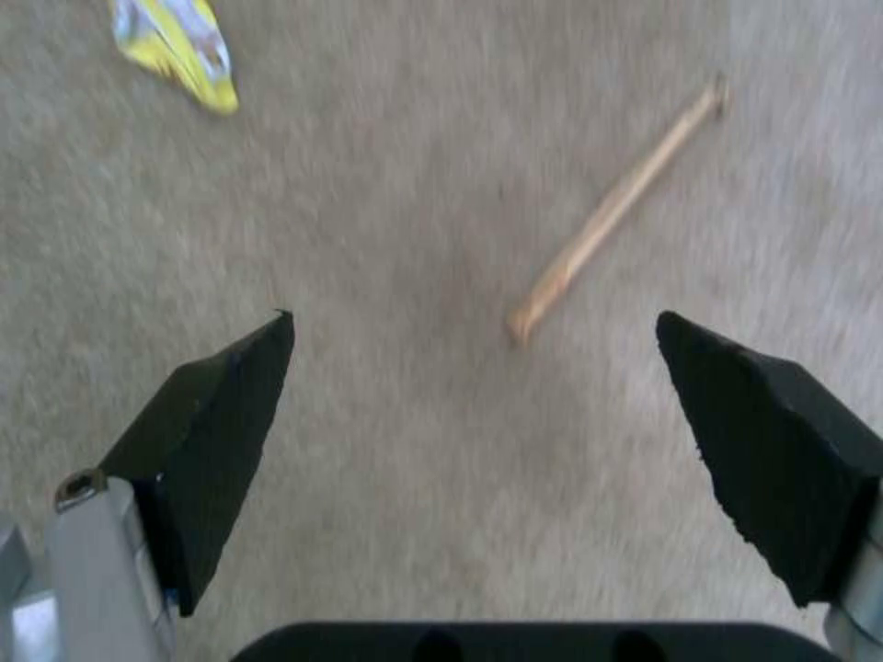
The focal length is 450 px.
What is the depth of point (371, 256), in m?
0.353
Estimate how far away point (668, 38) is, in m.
0.375
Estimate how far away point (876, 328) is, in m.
0.396
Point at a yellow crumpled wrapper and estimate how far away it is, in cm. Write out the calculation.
Location: (180, 45)
Endpoints: (126, 57), (230, 57)
Apparent size = 230 - 126 = 104 px
Actual size ≈ 7.5 cm
Distance from the camera = focal length × actual size / apparent size = 450 × 7.5 / 104 = 32.5 cm
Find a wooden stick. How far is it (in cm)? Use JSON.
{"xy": [613, 211], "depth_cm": 37.2}
